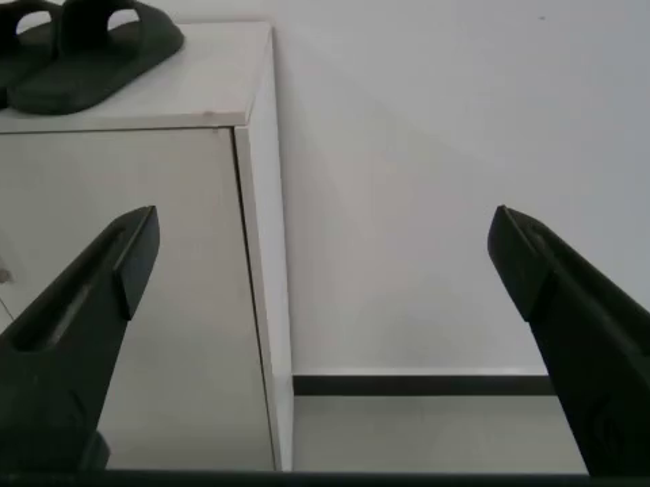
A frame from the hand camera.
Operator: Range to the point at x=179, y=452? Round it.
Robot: 64 cm
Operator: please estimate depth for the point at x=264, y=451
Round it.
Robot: 63 cm
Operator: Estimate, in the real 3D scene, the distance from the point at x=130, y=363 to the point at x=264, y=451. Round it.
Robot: 25 cm
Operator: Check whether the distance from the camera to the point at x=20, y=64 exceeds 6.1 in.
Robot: yep
